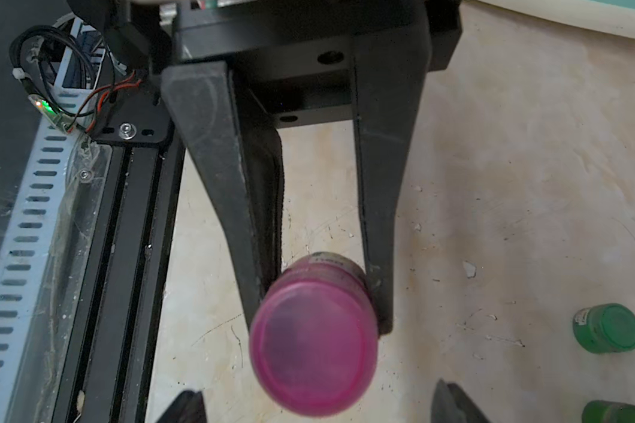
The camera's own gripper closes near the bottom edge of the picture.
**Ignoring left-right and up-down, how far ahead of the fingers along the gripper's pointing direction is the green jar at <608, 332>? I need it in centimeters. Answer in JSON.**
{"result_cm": 16.8}

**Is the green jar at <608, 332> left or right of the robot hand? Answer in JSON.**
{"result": "right"}

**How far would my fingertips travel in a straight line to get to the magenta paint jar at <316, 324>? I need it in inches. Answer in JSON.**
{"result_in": 0.7}

